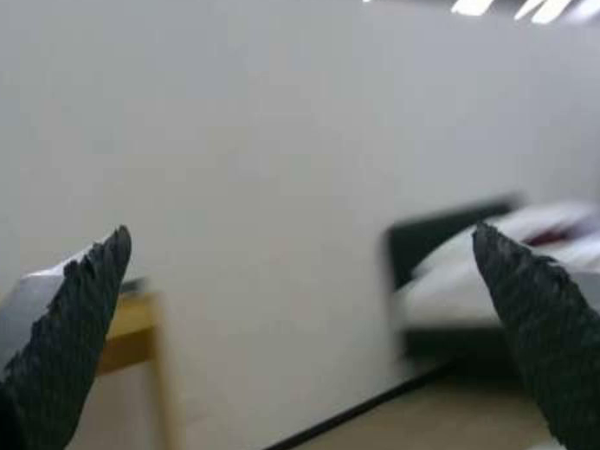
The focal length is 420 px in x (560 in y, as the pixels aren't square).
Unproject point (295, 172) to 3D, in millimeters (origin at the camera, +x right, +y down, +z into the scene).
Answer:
(-31, -243, 2614)

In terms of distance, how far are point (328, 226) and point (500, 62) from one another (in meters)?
2.13

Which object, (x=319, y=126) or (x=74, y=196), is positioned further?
(x=319, y=126)

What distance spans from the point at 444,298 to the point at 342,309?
593 mm

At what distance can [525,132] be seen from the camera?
12.429 ft

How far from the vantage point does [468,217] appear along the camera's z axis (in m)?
3.22

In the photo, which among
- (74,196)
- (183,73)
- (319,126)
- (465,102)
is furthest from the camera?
(465,102)

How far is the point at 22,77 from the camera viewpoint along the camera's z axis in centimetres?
193.0

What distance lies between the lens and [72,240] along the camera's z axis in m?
1.93

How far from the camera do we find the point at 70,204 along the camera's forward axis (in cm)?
195.7

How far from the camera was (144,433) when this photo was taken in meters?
2.00

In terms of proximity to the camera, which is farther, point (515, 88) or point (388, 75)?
point (515, 88)

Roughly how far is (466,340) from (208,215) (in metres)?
1.51

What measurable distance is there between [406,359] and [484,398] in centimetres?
56.2

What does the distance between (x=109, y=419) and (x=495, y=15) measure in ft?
11.99

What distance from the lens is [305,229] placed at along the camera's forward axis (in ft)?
8.51

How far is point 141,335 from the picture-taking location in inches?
73.66

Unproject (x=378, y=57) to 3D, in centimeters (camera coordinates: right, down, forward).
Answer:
(55.4, -89.5, 307.8)

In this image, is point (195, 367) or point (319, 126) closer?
point (195, 367)

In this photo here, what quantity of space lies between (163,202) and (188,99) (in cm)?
47.0

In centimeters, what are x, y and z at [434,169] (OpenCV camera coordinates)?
(98.0, -30.8, 319.0)

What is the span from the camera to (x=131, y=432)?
1968 mm

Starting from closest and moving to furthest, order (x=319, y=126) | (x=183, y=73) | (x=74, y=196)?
(x=74, y=196) < (x=183, y=73) < (x=319, y=126)
